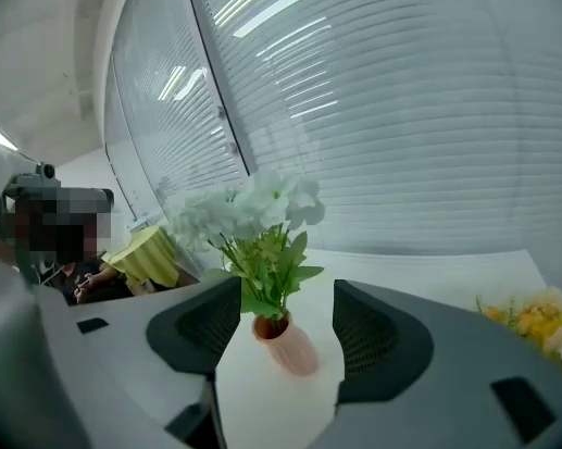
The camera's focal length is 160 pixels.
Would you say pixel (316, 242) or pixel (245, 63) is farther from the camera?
pixel (316, 242)
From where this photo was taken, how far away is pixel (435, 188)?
23.3cm
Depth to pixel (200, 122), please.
44.0cm
